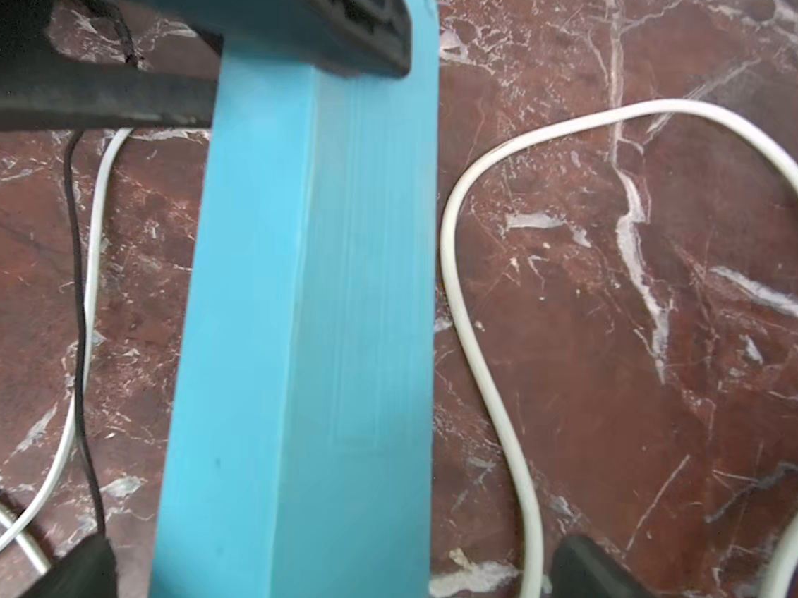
The gap from the gripper tips to the light-blue power strip near (297, 348) is around 42 mm.
